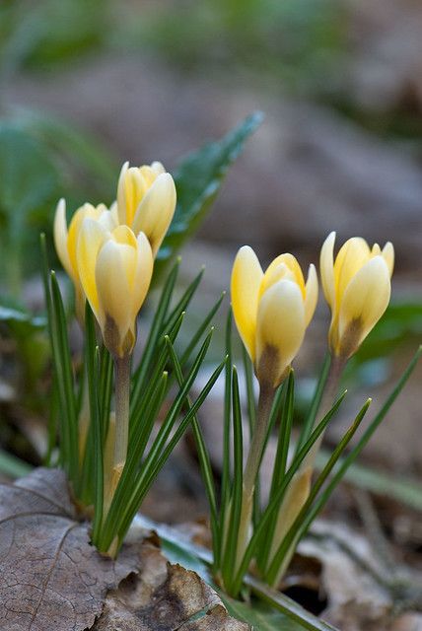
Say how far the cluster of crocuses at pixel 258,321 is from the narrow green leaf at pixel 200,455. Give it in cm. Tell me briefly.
Around 4.7 cm.
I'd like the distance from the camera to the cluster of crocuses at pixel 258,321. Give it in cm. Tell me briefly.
Estimated at 32.8 cm.
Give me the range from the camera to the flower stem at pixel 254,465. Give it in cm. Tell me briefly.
About 34.8 cm.
